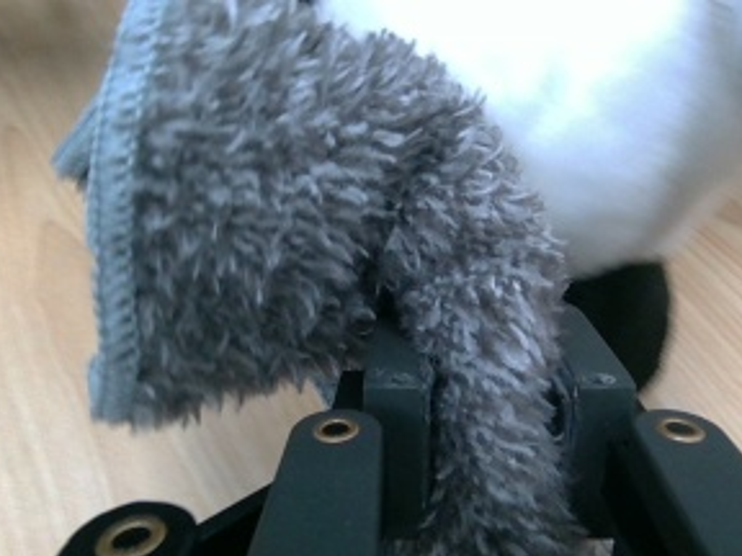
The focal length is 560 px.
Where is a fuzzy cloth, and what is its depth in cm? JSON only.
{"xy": [287, 160], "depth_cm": 7.9}
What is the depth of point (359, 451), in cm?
6.7
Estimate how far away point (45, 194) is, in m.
0.23
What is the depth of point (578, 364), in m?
0.08
